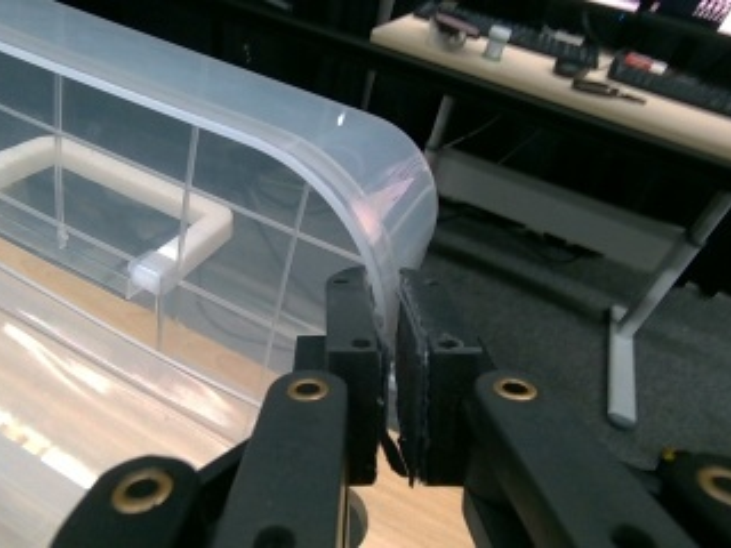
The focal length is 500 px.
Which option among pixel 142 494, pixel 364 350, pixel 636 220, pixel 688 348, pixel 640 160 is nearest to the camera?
pixel 142 494

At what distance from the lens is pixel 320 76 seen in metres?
1.890

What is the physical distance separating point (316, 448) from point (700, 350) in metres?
1.906

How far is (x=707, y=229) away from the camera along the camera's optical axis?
51.21 inches

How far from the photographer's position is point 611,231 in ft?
4.748

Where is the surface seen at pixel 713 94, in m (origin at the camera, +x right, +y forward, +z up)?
(0.737, 1.083, 0.380)

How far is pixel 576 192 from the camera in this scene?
1.451 m

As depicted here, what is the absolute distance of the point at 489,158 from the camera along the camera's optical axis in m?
1.709

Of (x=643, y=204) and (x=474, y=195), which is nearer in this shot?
(x=474, y=195)

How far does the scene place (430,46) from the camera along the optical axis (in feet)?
3.155

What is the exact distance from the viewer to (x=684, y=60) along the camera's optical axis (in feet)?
4.007

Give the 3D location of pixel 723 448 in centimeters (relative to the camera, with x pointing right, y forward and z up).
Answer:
(92.8, 132.6, -45.5)

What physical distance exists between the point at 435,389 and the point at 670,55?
1456mm

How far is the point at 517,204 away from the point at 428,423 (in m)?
1.510

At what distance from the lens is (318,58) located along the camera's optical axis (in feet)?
6.029

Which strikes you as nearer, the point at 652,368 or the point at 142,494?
the point at 142,494

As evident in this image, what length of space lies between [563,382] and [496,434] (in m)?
1.462
